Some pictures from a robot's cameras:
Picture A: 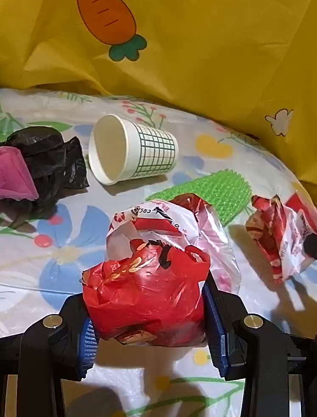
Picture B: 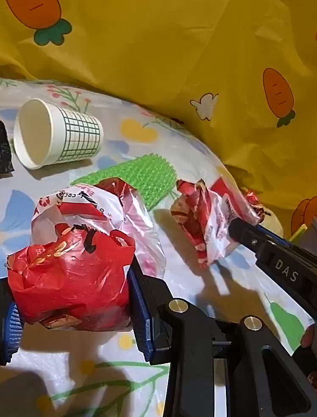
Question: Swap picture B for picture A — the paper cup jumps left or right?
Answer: right

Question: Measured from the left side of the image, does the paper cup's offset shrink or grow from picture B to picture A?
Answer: grow

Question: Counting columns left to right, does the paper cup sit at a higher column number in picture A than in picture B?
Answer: yes

